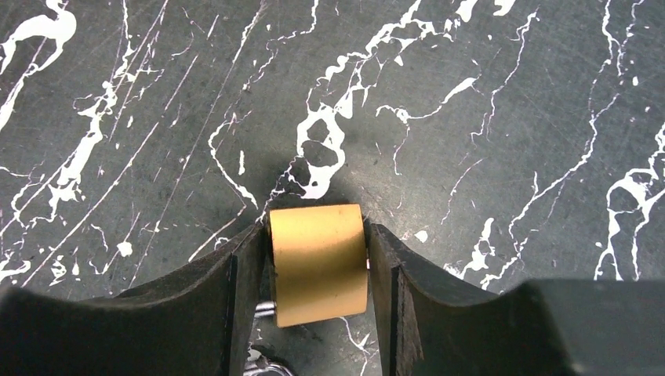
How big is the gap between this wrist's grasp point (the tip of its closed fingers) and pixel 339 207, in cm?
1.5

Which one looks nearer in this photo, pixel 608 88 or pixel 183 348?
pixel 183 348

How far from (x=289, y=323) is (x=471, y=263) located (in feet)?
0.30

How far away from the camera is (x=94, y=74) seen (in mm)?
148

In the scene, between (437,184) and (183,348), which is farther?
(437,184)

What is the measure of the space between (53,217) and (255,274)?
0.10 metres

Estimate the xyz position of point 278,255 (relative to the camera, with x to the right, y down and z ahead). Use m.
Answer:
(-0.022, 0.026, 0.135)

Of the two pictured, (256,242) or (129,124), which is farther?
(129,124)

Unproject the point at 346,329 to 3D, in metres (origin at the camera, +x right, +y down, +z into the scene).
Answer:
(0.006, 0.066, 0.161)

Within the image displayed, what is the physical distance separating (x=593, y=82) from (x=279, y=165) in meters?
0.16

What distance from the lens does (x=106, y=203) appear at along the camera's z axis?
0.15 meters

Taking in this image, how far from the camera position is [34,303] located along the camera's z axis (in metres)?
0.04

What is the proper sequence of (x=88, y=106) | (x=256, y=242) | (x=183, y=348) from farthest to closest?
(x=88, y=106), (x=256, y=242), (x=183, y=348)

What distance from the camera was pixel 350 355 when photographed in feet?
0.53

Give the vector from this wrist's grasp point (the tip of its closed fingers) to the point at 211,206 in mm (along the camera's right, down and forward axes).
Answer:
(-47, -11, 5)

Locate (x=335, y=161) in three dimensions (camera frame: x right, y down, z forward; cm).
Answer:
(0.1, -1.4, 15.8)

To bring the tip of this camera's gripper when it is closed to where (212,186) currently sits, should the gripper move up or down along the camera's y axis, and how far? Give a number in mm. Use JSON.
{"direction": "up", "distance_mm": 20}

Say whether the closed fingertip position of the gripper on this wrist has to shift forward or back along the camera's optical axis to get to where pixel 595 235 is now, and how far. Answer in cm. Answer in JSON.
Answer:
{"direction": "forward", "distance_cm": 2.1}

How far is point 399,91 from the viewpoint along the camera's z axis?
6.28 inches

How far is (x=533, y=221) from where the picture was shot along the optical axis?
6.58 inches

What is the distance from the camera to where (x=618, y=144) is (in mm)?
169

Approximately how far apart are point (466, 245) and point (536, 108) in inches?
2.97

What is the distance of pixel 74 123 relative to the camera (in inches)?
5.83

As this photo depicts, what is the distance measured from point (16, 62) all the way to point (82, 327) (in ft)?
0.54

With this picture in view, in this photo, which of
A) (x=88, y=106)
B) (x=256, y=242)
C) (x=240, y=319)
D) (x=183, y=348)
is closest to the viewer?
(x=183, y=348)

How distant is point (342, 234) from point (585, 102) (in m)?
0.14

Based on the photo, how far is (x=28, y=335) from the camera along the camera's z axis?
35 mm
